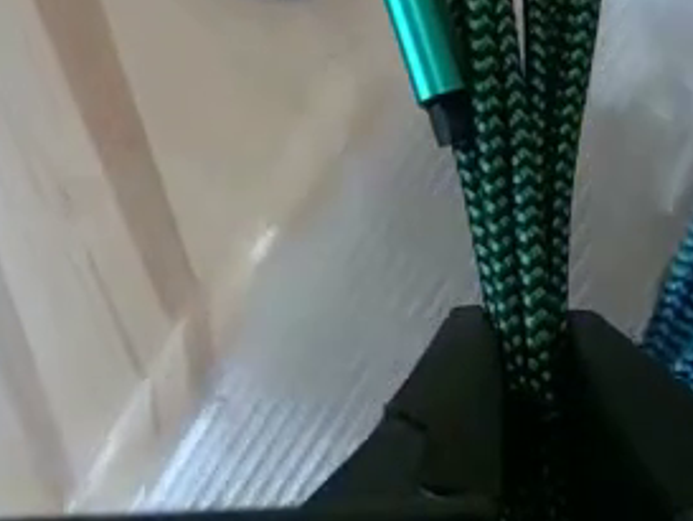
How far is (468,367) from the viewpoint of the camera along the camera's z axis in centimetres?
8.6

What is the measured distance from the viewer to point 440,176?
0.160 meters

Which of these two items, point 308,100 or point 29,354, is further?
point 29,354

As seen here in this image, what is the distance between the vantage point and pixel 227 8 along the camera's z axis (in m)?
0.171

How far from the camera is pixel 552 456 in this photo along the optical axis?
0.090 metres

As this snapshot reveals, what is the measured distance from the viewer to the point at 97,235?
7.36 inches

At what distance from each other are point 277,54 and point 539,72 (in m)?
0.082

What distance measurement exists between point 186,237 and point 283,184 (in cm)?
2.5

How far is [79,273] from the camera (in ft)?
0.622

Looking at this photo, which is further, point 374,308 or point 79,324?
point 79,324

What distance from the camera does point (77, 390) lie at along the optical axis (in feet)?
0.633

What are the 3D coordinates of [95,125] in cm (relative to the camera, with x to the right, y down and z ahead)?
(-5.3, -2.9, 18.4)

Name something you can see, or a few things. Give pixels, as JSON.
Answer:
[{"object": "green cable", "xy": [521, 52]}]

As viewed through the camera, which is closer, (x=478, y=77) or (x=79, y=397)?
(x=478, y=77)

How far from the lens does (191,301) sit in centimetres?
18.1

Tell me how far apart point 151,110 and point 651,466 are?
0.464 ft

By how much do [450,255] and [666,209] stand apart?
4.2 cm

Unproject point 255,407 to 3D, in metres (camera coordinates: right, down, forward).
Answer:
(-0.018, 0.031, 0.179)
